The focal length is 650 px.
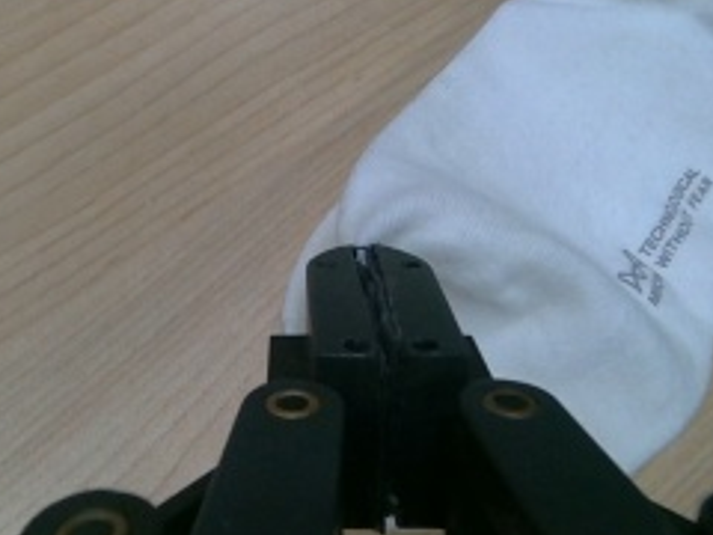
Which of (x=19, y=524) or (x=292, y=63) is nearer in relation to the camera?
(x=19, y=524)

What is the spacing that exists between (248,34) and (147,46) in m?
0.030

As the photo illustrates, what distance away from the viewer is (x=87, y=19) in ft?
0.622

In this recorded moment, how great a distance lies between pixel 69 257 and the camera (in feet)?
0.525

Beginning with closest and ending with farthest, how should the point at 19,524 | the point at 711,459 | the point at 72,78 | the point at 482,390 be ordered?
the point at 482,390
the point at 19,524
the point at 711,459
the point at 72,78

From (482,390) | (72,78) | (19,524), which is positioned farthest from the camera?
(72,78)

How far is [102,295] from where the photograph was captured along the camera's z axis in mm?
157

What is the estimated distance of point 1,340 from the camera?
0.150m

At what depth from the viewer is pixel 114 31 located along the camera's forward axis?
0.188 m

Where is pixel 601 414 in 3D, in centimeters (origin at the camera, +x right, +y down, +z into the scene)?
(4.2, 2.5, 11.6)

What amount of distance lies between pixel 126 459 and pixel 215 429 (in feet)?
0.069

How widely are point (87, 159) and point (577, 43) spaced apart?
0.429 ft

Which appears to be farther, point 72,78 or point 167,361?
point 72,78

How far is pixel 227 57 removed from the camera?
7.40 inches

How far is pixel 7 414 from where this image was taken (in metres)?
0.144

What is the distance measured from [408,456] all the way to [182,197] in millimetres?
114

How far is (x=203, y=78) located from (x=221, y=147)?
24mm

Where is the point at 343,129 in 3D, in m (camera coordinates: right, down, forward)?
(-0.004, -0.039, 0.182)

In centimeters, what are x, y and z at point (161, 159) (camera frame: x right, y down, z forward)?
(-5.4, -3.0, 17.3)

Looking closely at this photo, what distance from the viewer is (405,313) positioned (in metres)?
0.082

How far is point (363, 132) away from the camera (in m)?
0.182

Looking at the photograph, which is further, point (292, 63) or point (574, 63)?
point (292, 63)
